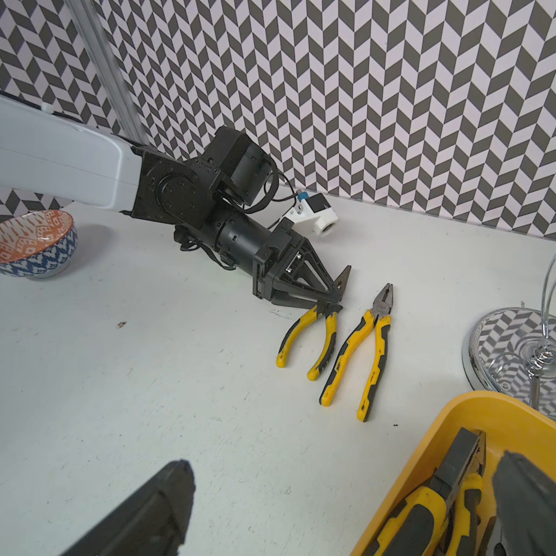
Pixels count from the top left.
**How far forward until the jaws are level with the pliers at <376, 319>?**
26.4 centimeters from the fingertips.

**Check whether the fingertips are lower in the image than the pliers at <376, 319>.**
Yes.

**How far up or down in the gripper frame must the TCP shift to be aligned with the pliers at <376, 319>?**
The gripper's vertical error to the pliers at <376, 319>, expressed in its own frame, is 11.2 centimeters down.

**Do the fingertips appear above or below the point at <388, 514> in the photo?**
The fingertips appear above the point at <388, 514> in the photo.

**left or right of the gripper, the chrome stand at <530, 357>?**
Going by the photo, right.

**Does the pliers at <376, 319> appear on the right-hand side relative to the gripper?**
yes

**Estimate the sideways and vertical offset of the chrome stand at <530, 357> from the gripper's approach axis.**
You'd move 21.4 centimeters to the right and 11.6 centimeters down.

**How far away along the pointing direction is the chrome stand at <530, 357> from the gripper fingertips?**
The chrome stand at <530, 357> is 20.1 centimeters ahead.

